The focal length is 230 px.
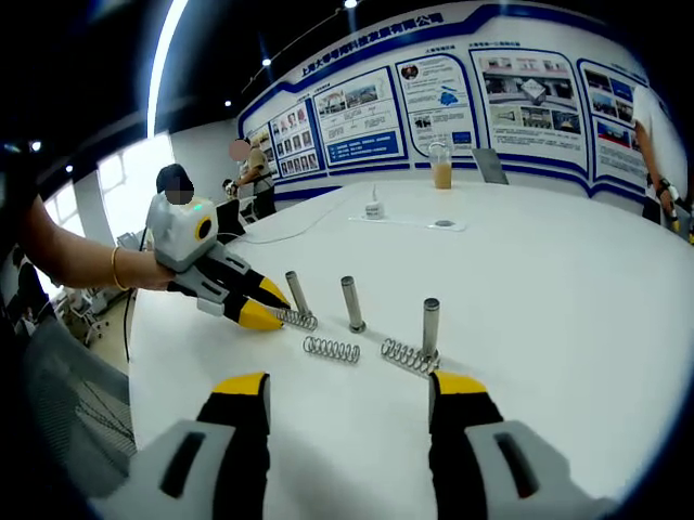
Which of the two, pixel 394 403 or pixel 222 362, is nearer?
pixel 394 403

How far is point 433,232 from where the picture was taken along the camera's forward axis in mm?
408

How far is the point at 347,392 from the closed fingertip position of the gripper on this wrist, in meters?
0.049

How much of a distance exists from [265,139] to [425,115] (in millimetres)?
2931

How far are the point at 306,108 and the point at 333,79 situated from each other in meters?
0.635

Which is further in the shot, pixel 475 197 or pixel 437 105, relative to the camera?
pixel 437 105

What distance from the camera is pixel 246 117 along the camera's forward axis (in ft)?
11.256

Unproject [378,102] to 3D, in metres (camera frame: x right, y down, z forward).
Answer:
(0.295, -1.751, 1.933)

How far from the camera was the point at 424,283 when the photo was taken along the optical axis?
0.888ft

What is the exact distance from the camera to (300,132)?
2837mm

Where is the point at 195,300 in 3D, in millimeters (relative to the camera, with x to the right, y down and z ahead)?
(-282, 59, 342)

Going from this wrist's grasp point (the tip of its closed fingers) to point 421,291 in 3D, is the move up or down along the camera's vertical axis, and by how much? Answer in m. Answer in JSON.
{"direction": "up", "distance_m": 0.034}

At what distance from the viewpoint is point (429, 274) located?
0.285 metres

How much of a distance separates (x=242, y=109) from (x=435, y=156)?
15.143 ft

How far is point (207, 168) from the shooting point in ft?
12.008

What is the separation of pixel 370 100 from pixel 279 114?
5.707 feet

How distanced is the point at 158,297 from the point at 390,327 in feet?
1.699

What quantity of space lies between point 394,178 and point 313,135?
132.9 cm

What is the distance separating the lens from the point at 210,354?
0.214 m

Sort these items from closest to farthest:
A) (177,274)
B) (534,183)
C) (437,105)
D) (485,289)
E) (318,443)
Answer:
1. (318,443)
2. (177,274)
3. (485,289)
4. (534,183)
5. (437,105)

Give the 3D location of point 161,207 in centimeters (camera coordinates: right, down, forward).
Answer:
(-18.2, -5.8, 15.6)

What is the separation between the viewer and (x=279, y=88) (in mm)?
2584

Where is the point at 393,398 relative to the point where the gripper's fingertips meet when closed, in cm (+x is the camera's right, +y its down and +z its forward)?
(2.7, 3.5, 2.2)

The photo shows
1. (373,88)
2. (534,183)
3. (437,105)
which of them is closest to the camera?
(534,183)

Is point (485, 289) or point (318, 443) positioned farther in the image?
point (485, 289)

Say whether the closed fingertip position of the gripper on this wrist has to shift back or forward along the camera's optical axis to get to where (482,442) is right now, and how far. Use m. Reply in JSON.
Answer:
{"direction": "back", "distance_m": 0.081}

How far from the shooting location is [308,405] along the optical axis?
152mm
